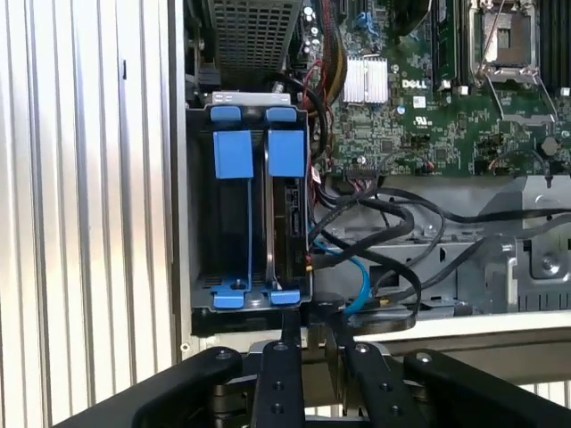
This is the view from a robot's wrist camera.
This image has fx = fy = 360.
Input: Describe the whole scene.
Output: An open metal computer chassis holds a green circuit board at the upper right and a black bay with blue plastic parts at the left. Black cables and a blue one run across the grey metal floor of the chassis. A black gripper reaches in from the bottom, and a ridged metallic surface is on the left.
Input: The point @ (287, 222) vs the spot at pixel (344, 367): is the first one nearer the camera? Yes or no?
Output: no
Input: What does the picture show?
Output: It shows the inside of an open computer chassis seen from above, with a black gripper at the bottom edge.
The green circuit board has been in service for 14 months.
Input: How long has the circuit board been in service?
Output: 14 months
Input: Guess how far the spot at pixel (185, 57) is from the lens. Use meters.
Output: The depth is 0.206 meters.
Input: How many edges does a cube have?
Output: Twelve edges
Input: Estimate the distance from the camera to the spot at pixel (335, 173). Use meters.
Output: Around 0.345 meters.
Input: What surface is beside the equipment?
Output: It sits next to a ridged, silvery metallic surface.
